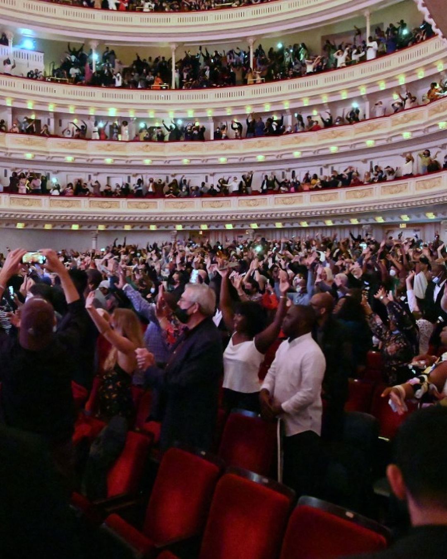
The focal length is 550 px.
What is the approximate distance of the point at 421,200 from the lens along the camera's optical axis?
16.5 metres

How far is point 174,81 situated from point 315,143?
7.72 meters

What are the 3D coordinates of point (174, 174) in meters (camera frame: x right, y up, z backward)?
(-2.18, 4.66, -24.30)

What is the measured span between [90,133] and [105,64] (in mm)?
3338

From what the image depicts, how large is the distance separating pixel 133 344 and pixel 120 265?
4.34 meters

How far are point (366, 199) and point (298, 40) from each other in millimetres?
9923

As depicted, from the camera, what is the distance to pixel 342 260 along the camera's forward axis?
32.1 ft

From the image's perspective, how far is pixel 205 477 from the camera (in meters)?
2.59

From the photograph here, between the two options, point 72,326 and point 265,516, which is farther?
point 72,326

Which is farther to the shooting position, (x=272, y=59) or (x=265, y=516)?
(x=272, y=59)

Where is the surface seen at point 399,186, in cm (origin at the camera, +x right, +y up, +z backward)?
(563, 298, -1753)

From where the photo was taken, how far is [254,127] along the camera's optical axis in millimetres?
22828

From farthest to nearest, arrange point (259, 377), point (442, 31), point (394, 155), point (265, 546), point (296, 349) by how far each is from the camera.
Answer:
1. point (394, 155)
2. point (259, 377)
3. point (442, 31)
4. point (296, 349)
5. point (265, 546)

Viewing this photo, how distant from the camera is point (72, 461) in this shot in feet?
9.37

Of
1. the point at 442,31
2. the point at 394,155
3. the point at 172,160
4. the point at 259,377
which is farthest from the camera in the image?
the point at 172,160

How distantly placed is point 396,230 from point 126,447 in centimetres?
1769

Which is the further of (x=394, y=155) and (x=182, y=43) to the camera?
(x=182, y=43)

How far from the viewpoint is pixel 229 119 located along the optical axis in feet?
80.2

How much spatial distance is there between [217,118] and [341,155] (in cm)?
641

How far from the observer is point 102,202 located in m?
22.7

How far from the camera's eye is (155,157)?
23594 millimetres

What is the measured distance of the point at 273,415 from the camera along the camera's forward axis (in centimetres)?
306

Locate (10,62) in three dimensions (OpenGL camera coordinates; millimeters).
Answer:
(-8987, 9162, -23141)
